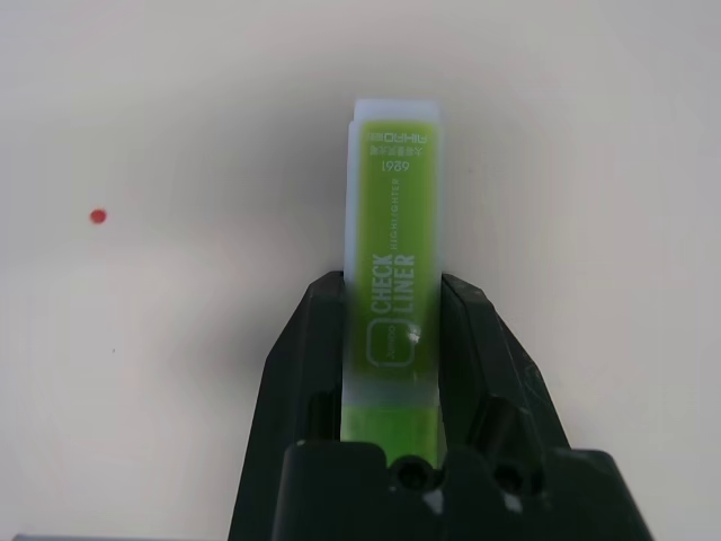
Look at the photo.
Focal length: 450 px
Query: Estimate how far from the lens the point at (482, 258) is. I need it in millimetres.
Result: 119 millimetres
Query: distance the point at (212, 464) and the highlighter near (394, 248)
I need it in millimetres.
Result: 75 millimetres
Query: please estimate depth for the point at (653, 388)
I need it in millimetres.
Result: 115 millimetres
